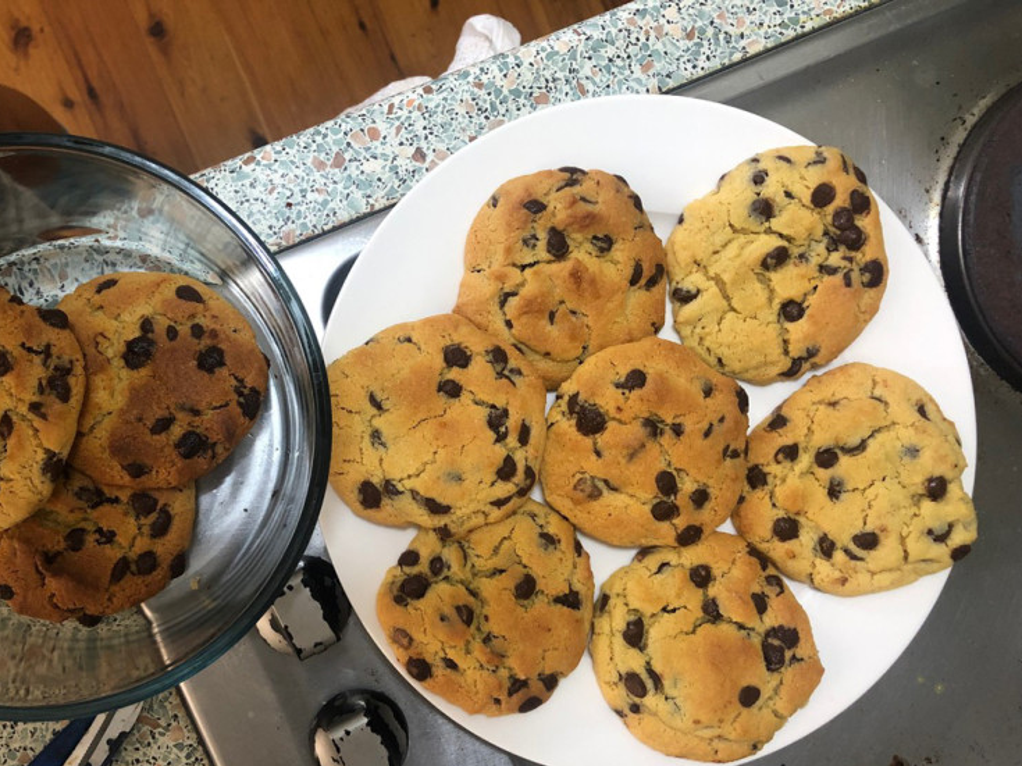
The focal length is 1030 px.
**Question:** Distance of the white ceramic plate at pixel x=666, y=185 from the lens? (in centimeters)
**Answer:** That's 41.2 cm.

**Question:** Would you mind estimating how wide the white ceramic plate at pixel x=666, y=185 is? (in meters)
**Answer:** Roughly 0.265 m.

